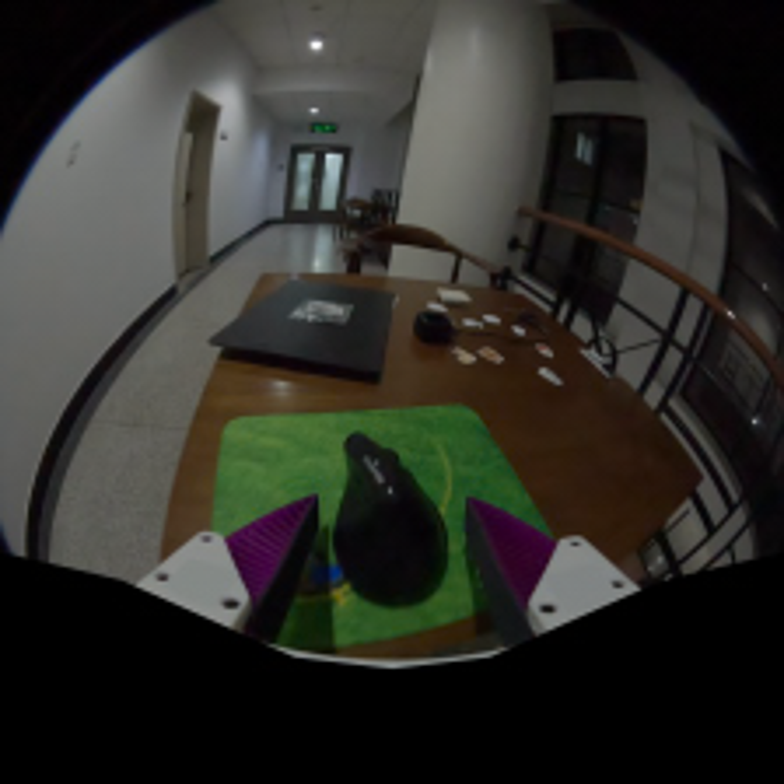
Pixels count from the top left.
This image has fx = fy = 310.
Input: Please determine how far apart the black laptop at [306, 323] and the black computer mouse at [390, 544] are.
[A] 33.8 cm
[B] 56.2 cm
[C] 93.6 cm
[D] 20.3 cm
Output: A
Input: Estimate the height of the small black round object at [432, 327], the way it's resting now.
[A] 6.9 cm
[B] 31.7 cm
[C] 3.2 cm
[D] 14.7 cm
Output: C
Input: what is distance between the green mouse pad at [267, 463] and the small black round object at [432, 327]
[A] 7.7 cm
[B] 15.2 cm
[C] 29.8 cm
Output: C
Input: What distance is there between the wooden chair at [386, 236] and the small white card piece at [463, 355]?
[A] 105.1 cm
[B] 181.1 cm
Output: A
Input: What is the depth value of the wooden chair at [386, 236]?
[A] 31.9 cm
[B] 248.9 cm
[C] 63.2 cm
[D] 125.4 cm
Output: D
